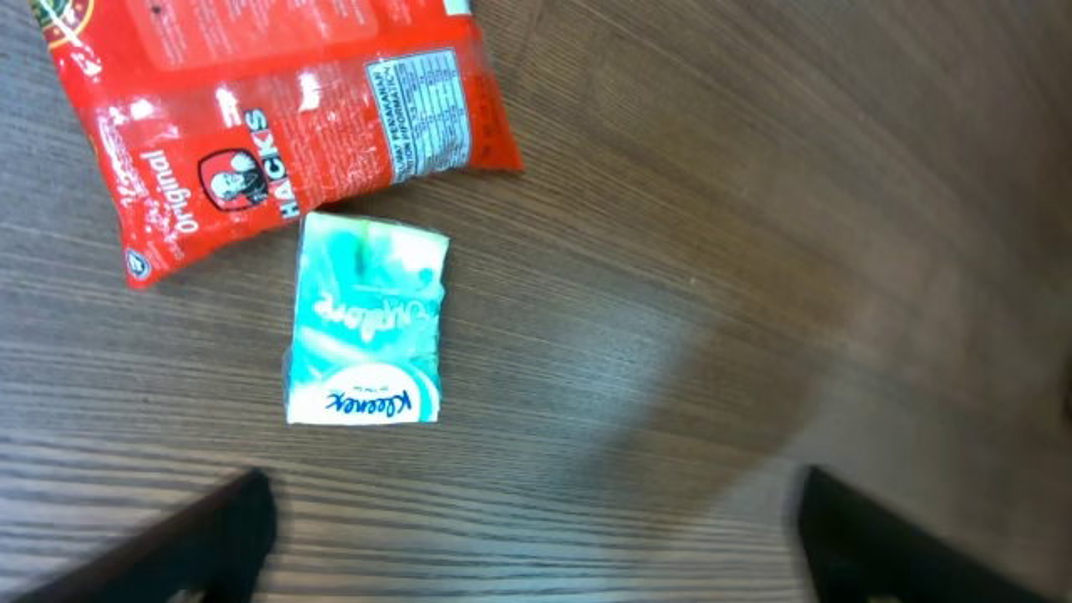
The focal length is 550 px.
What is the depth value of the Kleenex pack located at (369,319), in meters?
Somewhere near 0.188 m.
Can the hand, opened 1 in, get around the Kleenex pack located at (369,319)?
No
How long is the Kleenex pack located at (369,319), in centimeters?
Looks like 7.1 cm.
